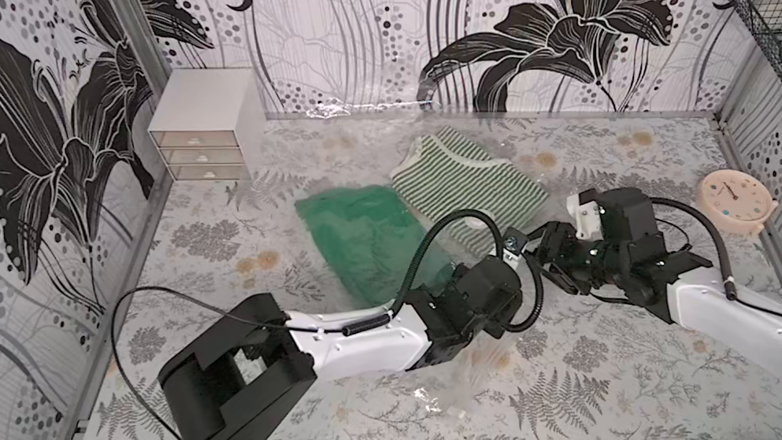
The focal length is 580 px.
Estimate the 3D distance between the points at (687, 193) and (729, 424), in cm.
42.4
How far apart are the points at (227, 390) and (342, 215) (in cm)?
56.2
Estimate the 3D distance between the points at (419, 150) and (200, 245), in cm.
44.2
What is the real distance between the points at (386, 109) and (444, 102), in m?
0.128
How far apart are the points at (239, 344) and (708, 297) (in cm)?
46.7
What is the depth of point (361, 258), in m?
0.981
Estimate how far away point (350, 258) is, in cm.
99.4
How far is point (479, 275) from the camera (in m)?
0.671
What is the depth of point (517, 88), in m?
1.231
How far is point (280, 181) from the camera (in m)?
1.130
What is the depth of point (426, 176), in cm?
113.1
